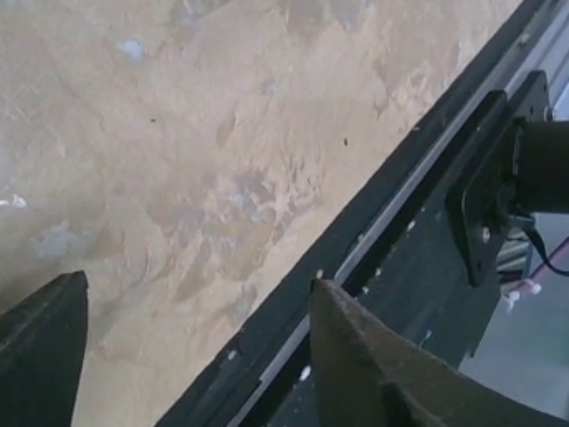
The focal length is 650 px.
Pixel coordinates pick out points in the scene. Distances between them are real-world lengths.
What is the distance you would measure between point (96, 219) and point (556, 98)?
19.95 inches

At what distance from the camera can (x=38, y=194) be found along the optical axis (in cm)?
16.2

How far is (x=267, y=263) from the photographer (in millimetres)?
248

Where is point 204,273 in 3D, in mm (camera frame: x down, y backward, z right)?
(20, -219, -27)

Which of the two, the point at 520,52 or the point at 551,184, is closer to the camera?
the point at 551,184

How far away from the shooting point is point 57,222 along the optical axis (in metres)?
0.168

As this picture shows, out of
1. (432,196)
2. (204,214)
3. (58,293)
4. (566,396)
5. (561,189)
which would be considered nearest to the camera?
(58,293)

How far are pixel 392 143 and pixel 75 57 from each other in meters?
0.197

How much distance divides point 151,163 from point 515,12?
1.326 feet

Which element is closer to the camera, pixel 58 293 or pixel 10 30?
pixel 58 293

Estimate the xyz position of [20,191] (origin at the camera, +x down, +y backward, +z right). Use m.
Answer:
(-0.006, -0.158, -0.067)

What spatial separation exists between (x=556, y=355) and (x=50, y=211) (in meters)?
0.561

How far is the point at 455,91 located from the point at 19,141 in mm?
308

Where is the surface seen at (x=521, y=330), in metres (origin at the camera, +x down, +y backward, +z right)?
(0.090, -0.516, 0.182)

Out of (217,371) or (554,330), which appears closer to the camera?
(217,371)

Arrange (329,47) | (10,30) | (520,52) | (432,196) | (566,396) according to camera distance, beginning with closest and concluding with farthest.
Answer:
(10,30) < (329,47) < (432,196) < (520,52) < (566,396)

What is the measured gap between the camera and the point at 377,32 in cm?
31.0

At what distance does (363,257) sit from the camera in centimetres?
32.4

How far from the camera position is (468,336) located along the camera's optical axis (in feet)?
1.365

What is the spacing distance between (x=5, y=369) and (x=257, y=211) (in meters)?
0.154

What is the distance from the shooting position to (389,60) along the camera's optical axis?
32.2 centimetres

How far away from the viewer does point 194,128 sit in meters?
0.209

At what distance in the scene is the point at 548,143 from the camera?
0.431 meters
